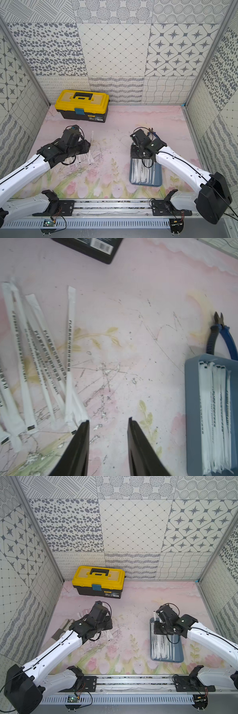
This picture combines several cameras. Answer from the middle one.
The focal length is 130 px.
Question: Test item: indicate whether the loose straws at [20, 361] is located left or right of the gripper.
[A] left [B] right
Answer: A

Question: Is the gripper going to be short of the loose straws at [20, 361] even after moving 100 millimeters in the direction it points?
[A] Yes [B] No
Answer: A

